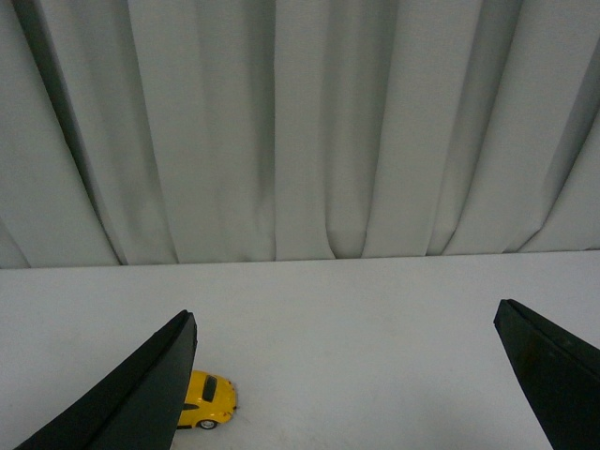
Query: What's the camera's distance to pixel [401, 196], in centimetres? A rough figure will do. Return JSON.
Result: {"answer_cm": 47}
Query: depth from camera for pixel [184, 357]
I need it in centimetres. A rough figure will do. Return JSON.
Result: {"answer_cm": 9}
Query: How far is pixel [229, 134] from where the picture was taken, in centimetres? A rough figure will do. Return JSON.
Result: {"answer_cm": 43}
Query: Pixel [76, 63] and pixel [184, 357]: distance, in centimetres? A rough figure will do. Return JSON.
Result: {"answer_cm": 40}
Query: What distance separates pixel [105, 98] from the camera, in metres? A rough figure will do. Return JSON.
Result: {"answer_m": 0.40}
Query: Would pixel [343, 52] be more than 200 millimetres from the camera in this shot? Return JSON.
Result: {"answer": true}
